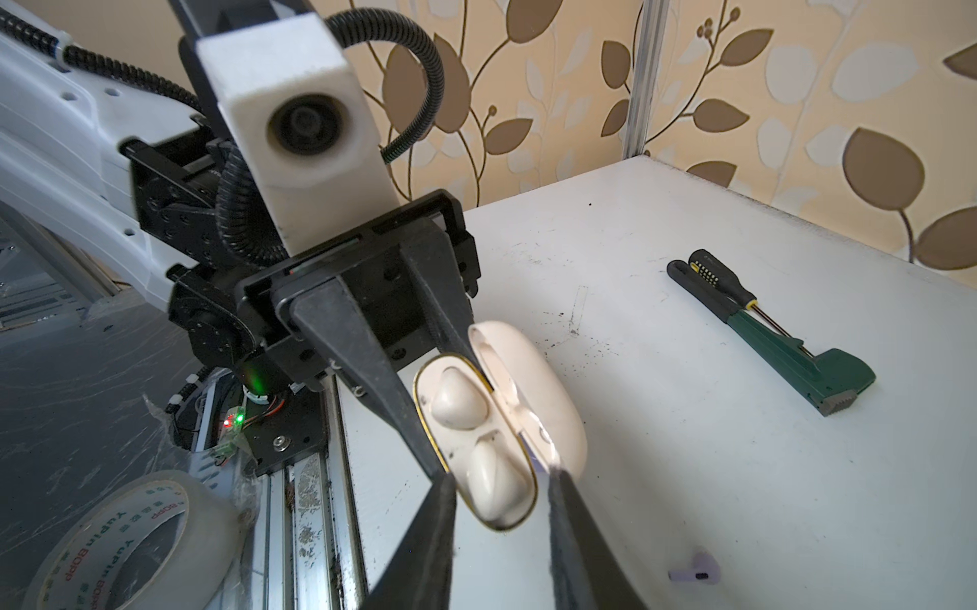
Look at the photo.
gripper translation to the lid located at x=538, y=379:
right 0.013m, then up 0.018m, then forward 0.024m
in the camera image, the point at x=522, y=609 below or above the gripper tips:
below
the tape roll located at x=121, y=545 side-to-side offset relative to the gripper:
left 0.288m
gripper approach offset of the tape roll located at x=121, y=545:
0.090m
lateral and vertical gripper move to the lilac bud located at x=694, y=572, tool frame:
right 0.134m, then down 0.172m
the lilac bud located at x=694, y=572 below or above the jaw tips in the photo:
below
